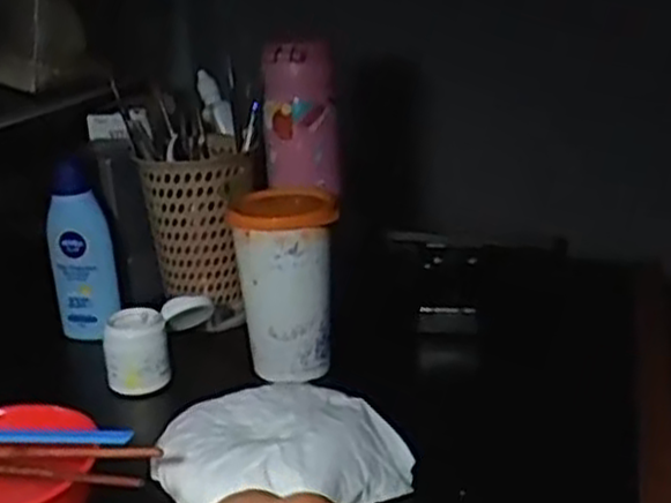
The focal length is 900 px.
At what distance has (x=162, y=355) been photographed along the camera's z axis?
0.616 m

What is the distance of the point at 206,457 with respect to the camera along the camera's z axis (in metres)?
0.477

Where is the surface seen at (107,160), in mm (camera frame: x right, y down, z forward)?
(-186, -74, 725)

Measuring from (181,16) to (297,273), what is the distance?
26.50 inches

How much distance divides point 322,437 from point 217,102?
411mm

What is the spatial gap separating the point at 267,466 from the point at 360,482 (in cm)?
5.3

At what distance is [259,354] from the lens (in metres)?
0.632

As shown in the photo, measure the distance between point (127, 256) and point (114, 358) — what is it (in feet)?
0.503

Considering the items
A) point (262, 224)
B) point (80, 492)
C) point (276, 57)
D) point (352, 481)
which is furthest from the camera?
point (276, 57)

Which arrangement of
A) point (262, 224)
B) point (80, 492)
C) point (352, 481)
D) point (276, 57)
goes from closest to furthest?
point (80, 492) → point (352, 481) → point (262, 224) → point (276, 57)

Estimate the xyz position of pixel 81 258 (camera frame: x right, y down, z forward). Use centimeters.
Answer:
(-20.0, 0.6, 69.8)

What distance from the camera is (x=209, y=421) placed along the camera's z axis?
51.5 centimetres

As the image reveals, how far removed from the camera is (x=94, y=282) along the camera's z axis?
704mm

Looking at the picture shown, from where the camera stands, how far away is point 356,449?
1.594 ft

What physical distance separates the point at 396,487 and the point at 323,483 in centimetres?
5.0

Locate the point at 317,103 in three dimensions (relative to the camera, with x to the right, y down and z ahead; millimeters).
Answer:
(-15, -117, 714)

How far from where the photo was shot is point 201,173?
67.2 cm

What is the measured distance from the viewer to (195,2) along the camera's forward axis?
1.145 metres

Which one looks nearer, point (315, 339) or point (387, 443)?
point (387, 443)

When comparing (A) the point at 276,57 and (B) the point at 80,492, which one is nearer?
(B) the point at 80,492

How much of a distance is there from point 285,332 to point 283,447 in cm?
15.4

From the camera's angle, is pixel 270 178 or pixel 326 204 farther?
pixel 270 178

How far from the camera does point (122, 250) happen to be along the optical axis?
0.749 meters
